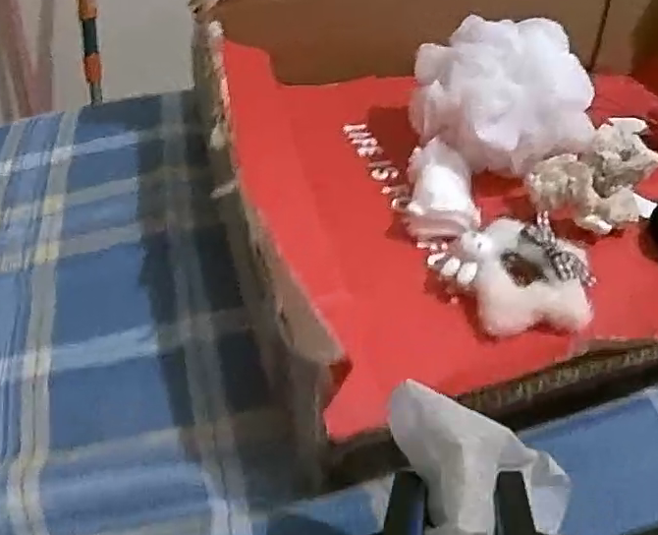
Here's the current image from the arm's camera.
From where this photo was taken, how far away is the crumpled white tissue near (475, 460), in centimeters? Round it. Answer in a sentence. Its depth is about 11 cm.
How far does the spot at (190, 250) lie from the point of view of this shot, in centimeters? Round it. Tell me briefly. About 26 cm from the camera.
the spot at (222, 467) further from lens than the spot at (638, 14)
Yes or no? no
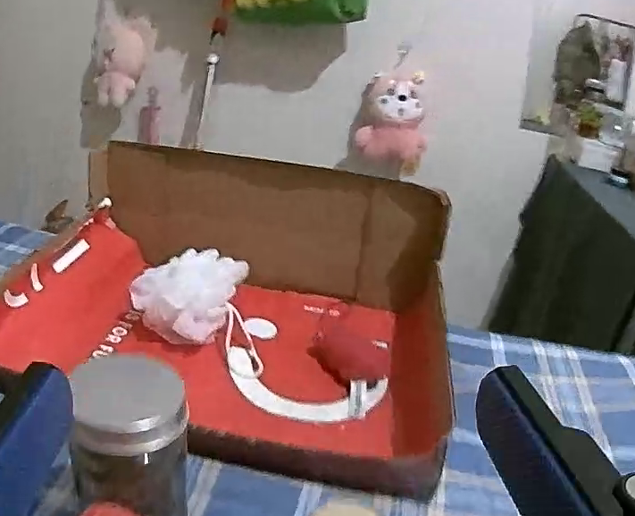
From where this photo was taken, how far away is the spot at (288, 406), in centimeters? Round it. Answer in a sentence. Its depth is about 42 cm.
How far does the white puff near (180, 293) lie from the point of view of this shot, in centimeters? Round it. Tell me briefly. About 45 cm from the camera.
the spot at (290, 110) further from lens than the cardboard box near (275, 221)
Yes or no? yes
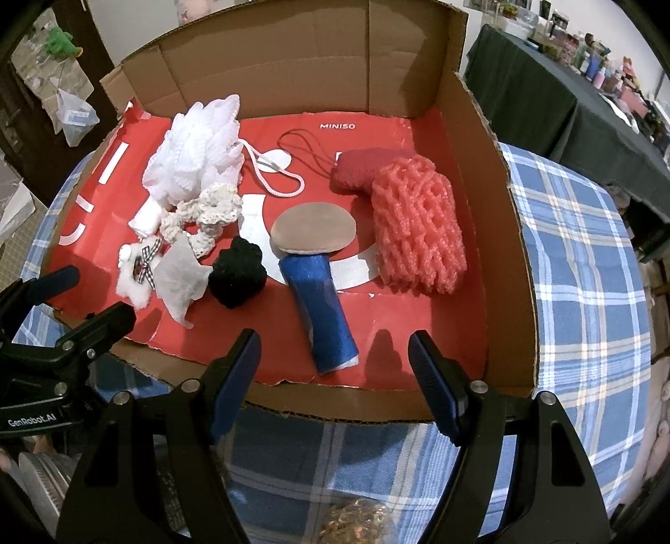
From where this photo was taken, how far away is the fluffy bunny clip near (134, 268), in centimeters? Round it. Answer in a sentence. Its depth is about 17 cm.
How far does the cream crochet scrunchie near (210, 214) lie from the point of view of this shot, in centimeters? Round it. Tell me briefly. About 15 cm from the camera.
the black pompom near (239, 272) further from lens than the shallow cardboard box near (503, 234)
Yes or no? yes
